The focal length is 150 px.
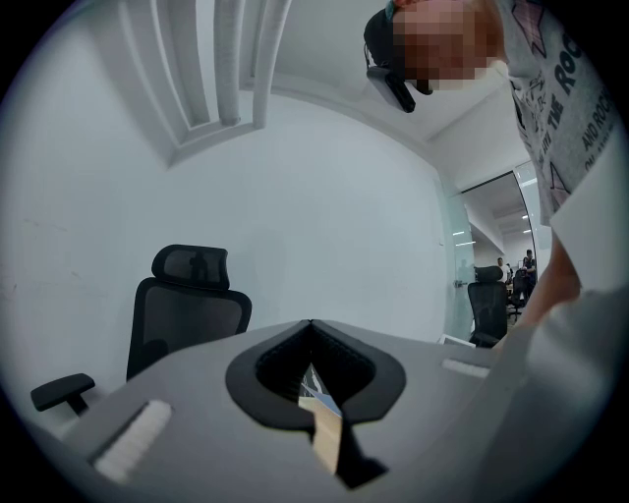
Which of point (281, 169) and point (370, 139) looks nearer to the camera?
point (281, 169)

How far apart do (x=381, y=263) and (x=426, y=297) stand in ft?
2.112

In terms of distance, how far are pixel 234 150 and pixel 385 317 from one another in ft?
4.936

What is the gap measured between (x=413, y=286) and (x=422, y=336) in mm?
502

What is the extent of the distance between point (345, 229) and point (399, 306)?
28.16 inches

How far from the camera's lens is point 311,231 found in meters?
0.848

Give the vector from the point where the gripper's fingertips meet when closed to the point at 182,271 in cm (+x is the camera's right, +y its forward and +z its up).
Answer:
(-55.4, 38.7, -4.2)

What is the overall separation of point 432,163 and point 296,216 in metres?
2.911

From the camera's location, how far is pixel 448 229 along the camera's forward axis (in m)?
1.437

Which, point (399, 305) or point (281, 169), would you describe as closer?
point (281, 169)

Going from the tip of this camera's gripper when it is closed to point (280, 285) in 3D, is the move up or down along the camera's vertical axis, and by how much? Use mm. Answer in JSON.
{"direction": "down", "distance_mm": 136}

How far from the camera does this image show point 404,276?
104.5 centimetres

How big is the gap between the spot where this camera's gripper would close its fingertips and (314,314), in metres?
0.733

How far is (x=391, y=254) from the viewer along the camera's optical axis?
1.028 metres

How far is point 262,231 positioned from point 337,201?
0.510 m

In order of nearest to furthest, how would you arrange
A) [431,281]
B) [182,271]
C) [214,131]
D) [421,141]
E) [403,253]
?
[182,271] → [214,131] → [403,253] → [431,281] → [421,141]

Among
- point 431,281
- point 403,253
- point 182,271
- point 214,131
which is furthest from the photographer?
point 431,281

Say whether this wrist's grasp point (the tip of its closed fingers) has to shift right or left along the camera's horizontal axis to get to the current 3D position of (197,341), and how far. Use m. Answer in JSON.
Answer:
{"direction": "left", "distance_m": 0.420}

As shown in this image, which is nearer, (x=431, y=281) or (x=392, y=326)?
(x=392, y=326)

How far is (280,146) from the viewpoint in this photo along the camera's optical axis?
0.873 m

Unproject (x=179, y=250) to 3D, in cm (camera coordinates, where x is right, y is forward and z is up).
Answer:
(-57.9, 51.3, -0.5)

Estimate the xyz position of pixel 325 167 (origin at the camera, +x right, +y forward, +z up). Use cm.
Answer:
(8.7, 95.7, 56.9)

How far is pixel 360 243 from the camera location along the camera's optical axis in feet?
3.106

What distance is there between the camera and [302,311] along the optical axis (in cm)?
75.6

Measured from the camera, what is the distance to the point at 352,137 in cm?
111.9

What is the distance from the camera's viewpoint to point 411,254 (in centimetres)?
110.8

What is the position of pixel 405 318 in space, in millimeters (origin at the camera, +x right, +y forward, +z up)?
(723, 992, -551)
